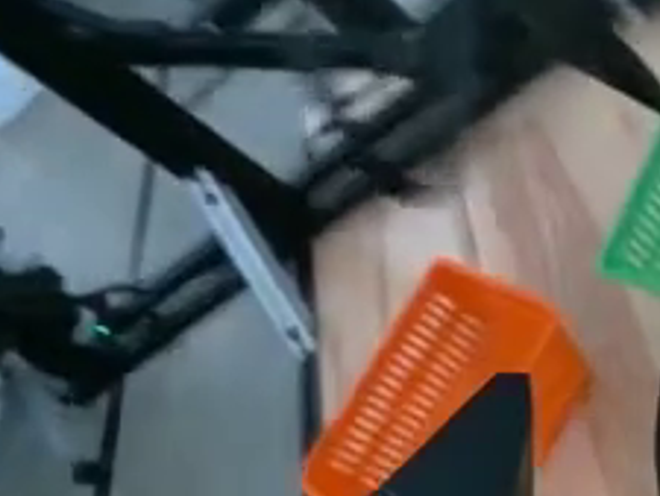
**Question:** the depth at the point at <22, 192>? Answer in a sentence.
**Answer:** It's about 389.1 centimetres away.

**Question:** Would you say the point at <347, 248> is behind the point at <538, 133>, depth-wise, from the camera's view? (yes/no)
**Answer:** Yes.

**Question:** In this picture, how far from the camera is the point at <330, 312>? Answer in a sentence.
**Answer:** It's about 73.6 centimetres away.

